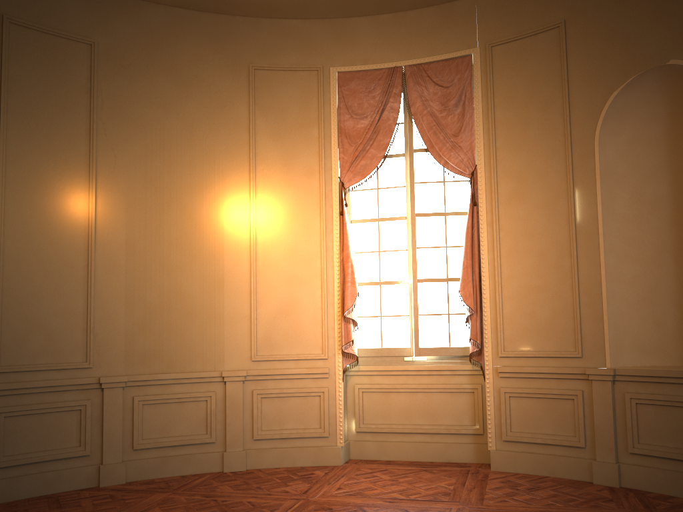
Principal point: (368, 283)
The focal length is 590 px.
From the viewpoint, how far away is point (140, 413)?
5068mm

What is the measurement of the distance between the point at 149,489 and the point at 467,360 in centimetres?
291

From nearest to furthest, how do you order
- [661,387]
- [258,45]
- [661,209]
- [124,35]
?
[661,387] → [661,209] → [124,35] → [258,45]

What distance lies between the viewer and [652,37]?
4449mm

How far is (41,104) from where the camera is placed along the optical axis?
484cm

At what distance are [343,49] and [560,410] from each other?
3.88m

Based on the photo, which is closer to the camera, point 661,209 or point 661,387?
point 661,387

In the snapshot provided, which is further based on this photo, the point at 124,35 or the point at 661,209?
the point at 124,35

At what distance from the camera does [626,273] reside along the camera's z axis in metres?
4.76

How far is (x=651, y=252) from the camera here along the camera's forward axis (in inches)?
188

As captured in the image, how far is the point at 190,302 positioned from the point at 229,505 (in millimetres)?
1891

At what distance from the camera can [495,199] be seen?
5207mm

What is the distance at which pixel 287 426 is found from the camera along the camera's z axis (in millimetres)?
5434

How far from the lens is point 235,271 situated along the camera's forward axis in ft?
17.9

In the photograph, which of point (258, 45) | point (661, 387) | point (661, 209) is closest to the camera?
point (661, 387)

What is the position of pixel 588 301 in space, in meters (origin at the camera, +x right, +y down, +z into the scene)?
(1.76, 0.15, 4.73)

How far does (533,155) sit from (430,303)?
159 cm

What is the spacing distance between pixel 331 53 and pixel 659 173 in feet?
10.4

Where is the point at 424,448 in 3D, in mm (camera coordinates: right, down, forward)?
(516, 1530, 5482)

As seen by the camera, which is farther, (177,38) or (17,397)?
(177,38)

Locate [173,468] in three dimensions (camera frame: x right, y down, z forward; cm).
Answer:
(-170, 160, 513)

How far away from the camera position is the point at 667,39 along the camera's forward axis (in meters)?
4.36

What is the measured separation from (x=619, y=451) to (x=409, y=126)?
11.0 ft
